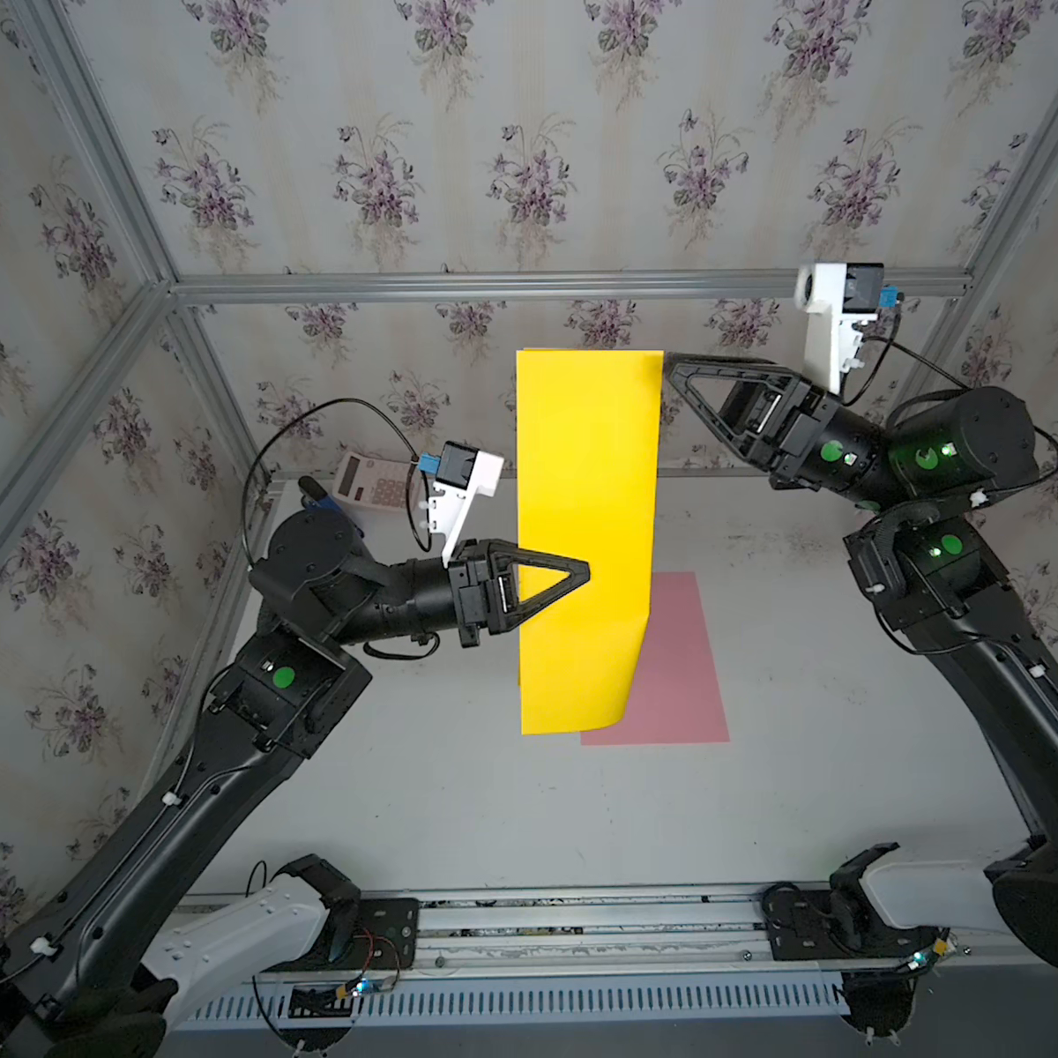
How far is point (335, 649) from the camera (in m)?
0.453
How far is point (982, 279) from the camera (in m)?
0.958
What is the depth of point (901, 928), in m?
0.620
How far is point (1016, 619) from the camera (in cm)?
44.0
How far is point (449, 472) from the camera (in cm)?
47.3
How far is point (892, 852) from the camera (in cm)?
66.4
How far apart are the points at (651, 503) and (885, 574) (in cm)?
17.0
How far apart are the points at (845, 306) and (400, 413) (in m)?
0.881
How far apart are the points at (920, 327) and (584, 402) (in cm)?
83.8
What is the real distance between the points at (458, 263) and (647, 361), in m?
0.618
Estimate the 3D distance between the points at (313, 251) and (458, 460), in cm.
65.4
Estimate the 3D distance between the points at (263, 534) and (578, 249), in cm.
72.9
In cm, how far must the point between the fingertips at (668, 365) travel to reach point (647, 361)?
1.9
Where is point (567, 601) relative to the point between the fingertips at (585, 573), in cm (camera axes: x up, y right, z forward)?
-2.2, -1.4, 0.3
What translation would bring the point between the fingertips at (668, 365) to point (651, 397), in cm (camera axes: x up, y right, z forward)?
-1.8, -0.9, 2.2
